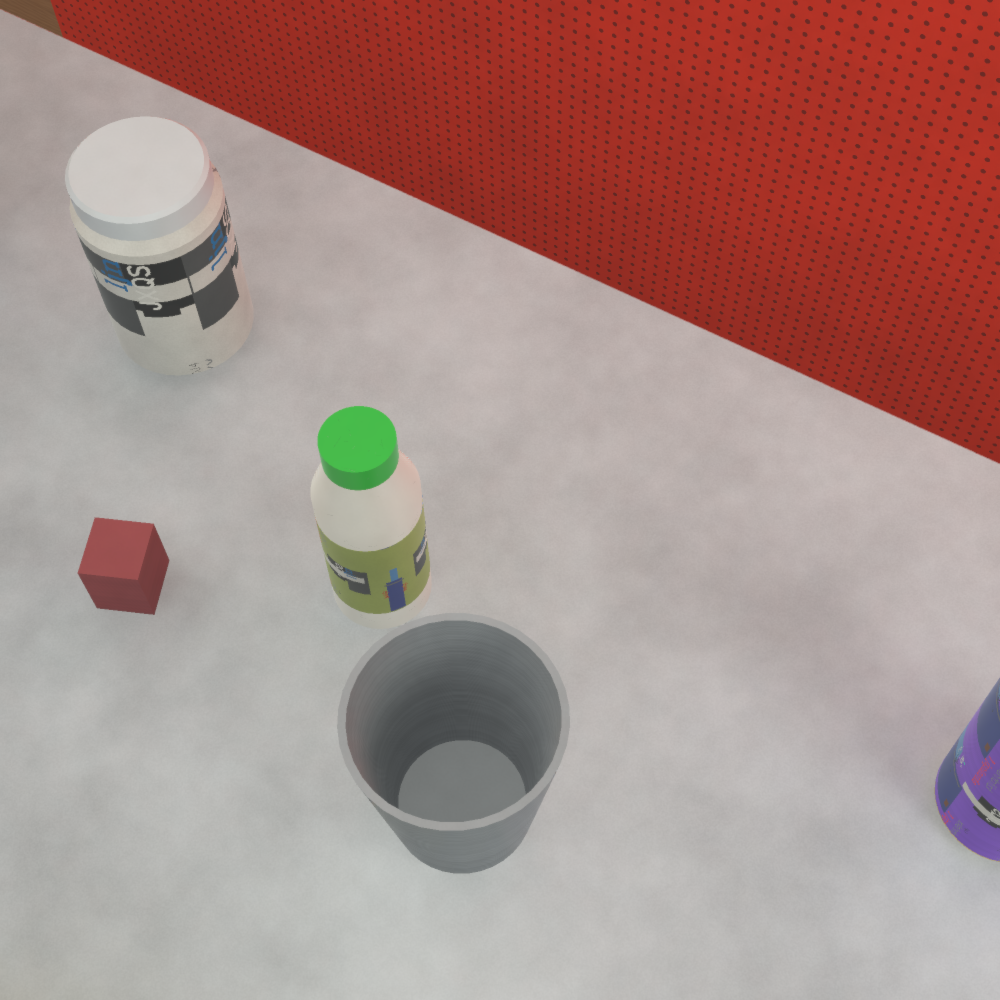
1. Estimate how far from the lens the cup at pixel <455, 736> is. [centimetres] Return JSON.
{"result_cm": 61.8}
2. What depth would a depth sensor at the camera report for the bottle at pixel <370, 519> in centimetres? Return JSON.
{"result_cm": 57.6}
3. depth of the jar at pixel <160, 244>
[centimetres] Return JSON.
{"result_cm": 64.0}
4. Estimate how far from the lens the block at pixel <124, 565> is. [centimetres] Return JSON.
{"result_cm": 63.2}
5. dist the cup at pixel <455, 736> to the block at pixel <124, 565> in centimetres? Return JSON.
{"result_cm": 15.9}
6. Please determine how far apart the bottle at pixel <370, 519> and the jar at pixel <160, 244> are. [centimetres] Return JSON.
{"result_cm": 16.5}
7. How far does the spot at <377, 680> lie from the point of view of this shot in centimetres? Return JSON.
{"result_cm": 55.6}
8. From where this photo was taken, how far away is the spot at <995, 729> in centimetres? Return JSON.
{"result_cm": 52.9}
